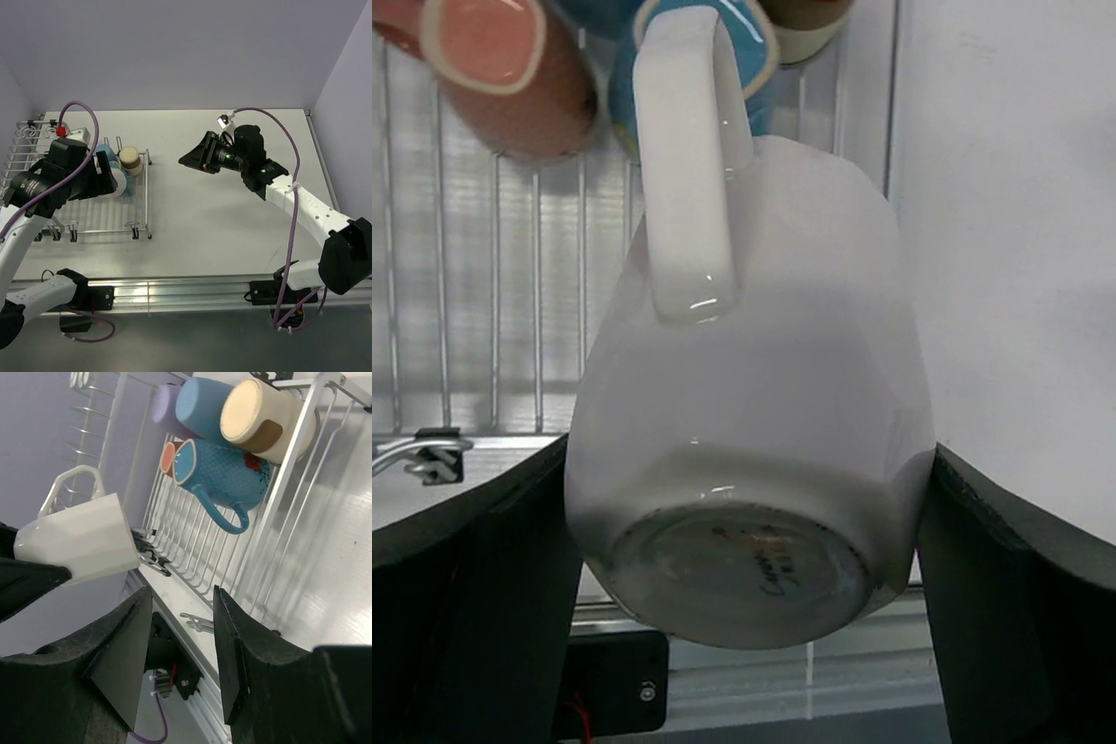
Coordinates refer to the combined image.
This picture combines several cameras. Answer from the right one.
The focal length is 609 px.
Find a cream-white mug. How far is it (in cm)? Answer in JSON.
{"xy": [754, 357], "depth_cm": 10.2}
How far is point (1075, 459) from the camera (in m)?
0.476
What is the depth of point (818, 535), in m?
0.098
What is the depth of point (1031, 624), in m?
0.075
